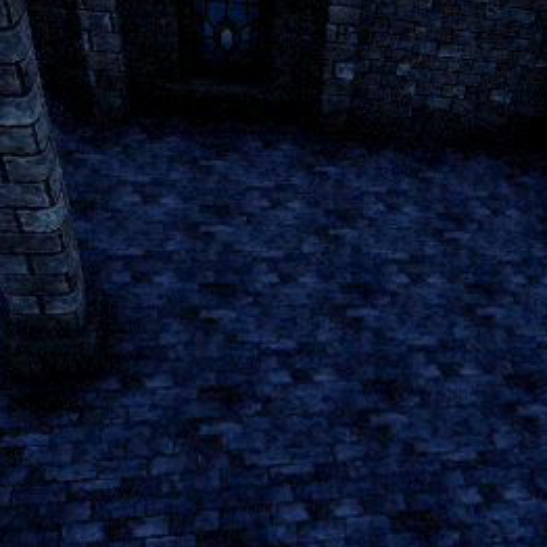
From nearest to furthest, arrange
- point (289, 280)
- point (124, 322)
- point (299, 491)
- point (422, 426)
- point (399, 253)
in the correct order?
point (299, 491) → point (422, 426) → point (124, 322) → point (289, 280) → point (399, 253)

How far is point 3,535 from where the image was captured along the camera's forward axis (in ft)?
17.0

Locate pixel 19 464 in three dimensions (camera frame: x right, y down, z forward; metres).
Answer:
(-1.90, 1.53, 5.69)

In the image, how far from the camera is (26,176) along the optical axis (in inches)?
205

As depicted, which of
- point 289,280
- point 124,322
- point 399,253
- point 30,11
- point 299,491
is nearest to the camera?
point 299,491

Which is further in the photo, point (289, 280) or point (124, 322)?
point (289, 280)

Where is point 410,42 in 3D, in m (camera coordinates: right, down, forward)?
(1.98, -3.18, 9.57)

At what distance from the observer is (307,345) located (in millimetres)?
6818

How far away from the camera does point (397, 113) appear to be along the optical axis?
10.2 m

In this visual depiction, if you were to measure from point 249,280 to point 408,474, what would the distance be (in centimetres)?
295

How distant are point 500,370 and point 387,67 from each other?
5085 mm

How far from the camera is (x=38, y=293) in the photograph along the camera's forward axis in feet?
19.2

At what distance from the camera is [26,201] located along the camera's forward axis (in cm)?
532

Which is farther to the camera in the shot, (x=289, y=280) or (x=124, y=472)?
(x=289, y=280)

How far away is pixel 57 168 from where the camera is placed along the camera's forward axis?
5.52 m

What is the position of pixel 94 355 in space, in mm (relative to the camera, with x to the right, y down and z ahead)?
(-1445, 749, 6183)

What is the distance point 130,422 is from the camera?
19.8 feet

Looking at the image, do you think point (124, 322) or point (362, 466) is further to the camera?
point (124, 322)

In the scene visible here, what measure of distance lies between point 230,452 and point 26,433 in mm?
1618

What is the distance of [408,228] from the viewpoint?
857 centimetres

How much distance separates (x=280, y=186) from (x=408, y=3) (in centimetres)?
302

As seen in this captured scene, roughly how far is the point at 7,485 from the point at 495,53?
324 inches

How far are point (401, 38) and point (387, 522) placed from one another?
688 centimetres
